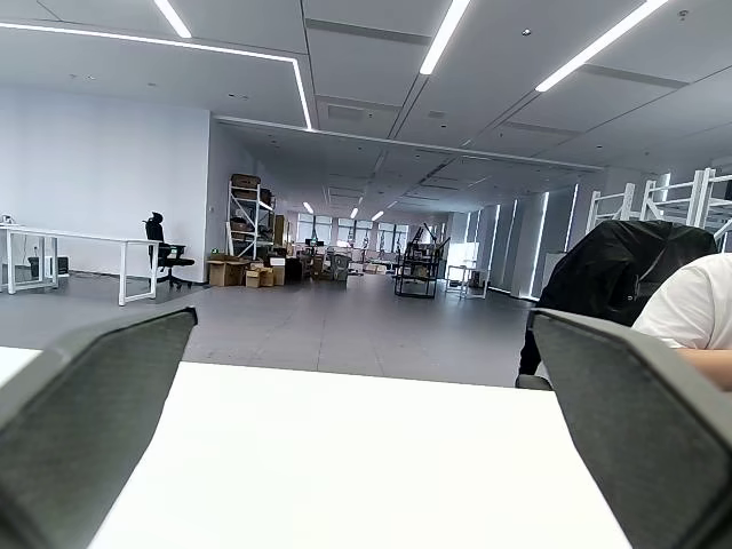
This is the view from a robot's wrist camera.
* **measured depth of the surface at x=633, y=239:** 110 cm
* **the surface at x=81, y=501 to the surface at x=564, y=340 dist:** 10 cm
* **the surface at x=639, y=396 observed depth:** 6 cm
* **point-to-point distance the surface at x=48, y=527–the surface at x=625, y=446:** 9 cm
